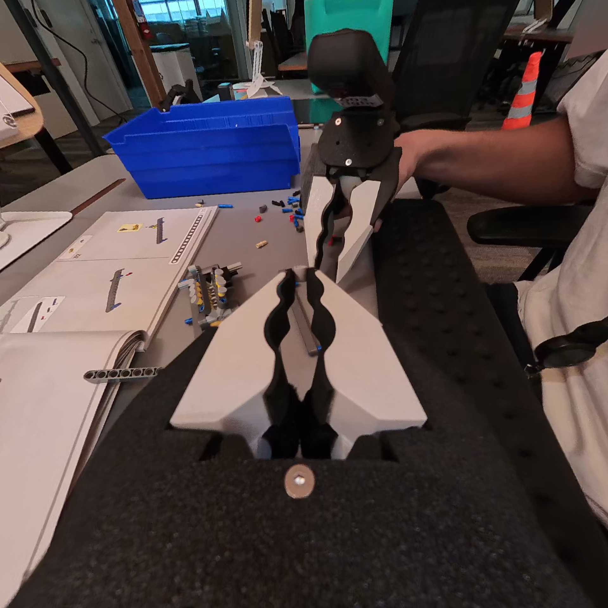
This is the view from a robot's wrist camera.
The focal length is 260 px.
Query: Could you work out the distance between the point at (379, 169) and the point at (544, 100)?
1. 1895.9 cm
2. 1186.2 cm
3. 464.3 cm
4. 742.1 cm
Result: 3
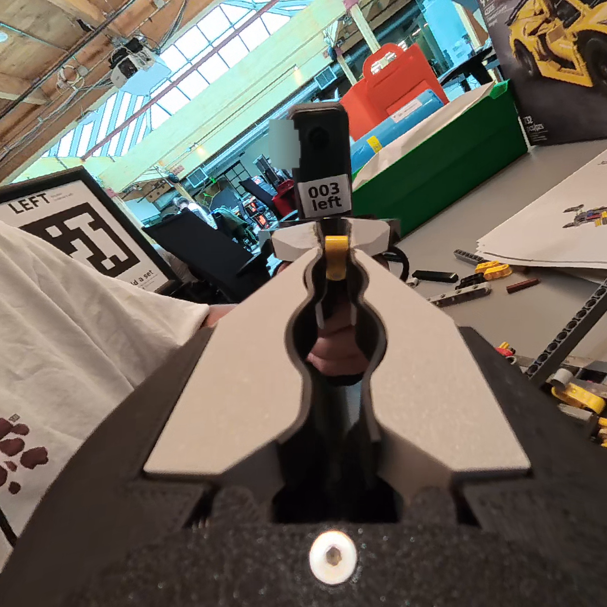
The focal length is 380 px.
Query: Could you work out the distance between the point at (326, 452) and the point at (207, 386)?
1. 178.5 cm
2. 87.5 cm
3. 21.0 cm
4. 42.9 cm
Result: 3
